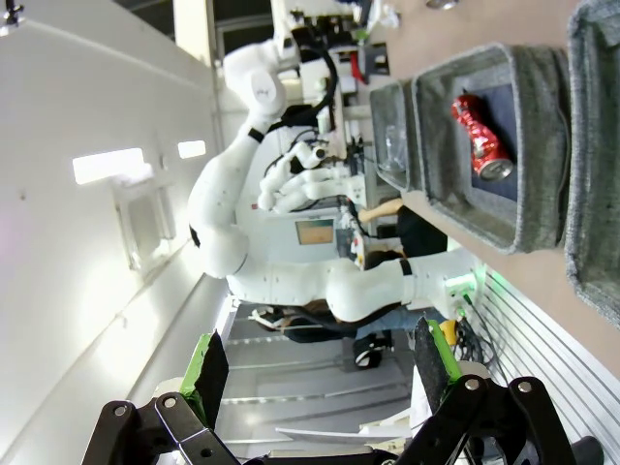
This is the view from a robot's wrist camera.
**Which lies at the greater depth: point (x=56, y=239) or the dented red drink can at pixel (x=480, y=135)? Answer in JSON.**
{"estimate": "point (x=56, y=239)"}

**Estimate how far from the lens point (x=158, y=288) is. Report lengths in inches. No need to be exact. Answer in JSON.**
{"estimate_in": 119}

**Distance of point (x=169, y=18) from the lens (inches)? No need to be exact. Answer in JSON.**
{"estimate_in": 178}

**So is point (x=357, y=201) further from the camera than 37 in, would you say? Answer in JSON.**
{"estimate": true}

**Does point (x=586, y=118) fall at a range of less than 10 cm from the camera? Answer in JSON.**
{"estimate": false}

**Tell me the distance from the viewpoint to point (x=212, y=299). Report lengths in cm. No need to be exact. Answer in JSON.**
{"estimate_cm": 434}

